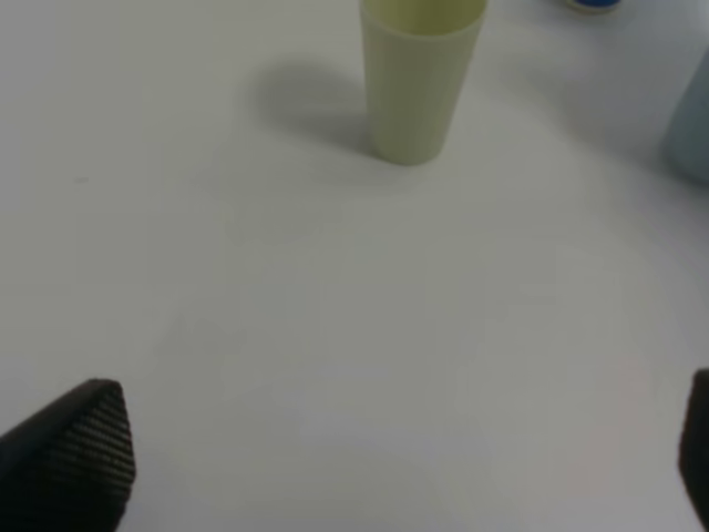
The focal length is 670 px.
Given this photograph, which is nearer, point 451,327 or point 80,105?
point 451,327

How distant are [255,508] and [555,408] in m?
0.155

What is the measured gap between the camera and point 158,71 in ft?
1.680

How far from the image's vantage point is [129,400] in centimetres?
34.3

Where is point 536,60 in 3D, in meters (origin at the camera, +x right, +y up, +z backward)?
(0.142, 0.156, -0.527)

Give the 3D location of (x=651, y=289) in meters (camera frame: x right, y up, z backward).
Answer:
(0.171, -0.016, -0.389)

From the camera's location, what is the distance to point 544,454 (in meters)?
0.327

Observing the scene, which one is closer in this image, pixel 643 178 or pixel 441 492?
pixel 441 492

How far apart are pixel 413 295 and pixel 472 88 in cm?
19.9

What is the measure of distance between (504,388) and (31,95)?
38.9cm

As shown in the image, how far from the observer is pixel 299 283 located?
0.391 meters

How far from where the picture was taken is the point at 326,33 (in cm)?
54.3

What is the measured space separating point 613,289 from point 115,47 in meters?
0.405

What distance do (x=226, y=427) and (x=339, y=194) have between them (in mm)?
170

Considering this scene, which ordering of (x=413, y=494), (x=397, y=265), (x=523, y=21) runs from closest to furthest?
(x=413, y=494) < (x=397, y=265) < (x=523, y=21)

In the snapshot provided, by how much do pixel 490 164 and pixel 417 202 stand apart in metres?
0.062

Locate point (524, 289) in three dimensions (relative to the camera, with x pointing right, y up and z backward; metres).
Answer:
(0.098, -0.016, -0.389)

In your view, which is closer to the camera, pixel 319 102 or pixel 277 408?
pixel 277 408

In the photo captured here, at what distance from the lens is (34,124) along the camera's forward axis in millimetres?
473

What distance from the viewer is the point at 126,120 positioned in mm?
478

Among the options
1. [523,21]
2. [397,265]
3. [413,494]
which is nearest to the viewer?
[413,494]

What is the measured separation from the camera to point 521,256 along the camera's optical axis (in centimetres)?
40.4

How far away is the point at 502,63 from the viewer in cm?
52.4
